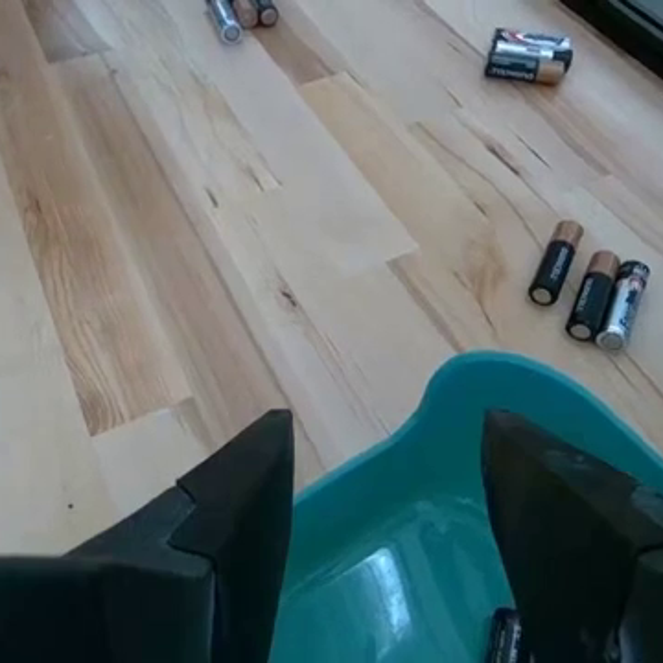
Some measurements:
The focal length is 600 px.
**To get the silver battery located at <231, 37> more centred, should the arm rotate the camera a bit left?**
yes

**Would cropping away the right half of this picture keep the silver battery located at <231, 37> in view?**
yes

